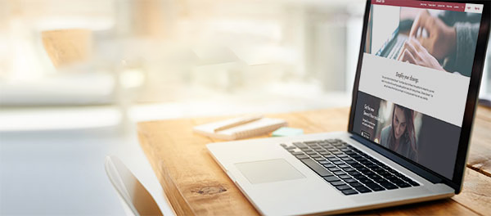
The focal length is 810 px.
<question>What is the real-world size of the white object on desk at (240,128) at its longest, in m?</question>
<answer>0.19</answer>
<question>Which is closer to where the photo was taken from, the white object on desk at (240,128) or the laptop keyboard at (348,167)?</question>
<answer>laptop keyboard</answer>
<question>Length of the straight line joining the laptop keyboard at (348,167) and the keyboard key at (317,168), in m?</question>
<answer>0.05</answer>
